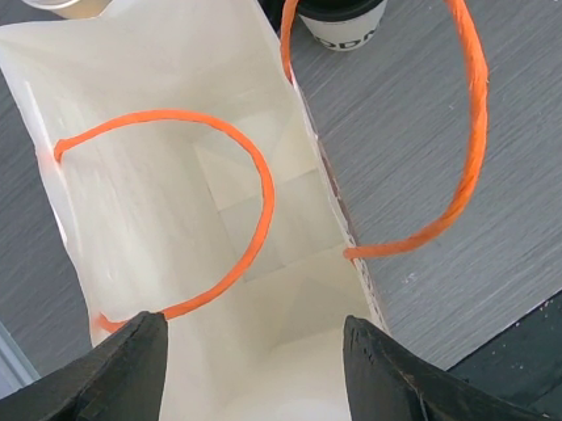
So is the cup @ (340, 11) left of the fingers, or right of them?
right
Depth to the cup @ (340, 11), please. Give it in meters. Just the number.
0.341
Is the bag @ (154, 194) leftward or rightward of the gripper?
left
